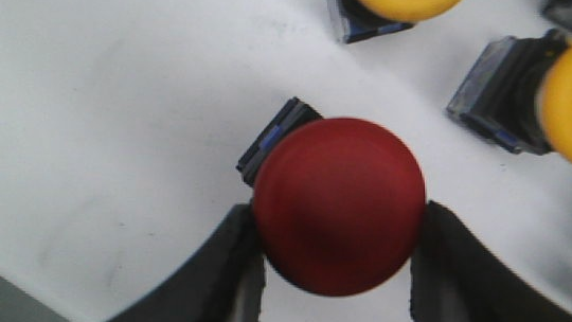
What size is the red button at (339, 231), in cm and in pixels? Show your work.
Physical span ≈ 4.0 cm
Endpoints: (339, 119), (339, 294)
Apparent span = 294 - 119 = 175 px
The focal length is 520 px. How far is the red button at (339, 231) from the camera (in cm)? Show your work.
Distance = focal length * physical span / apparent span = 520 * 4.0 / 175 = 11.9 cm
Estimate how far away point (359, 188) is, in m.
0.117
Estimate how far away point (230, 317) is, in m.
0.090
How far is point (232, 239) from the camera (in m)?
0.105
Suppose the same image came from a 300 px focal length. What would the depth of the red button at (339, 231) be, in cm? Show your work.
Distance = focal length * physical span / apparent span = 300 * 4.0 / 175 = 6.9 cm
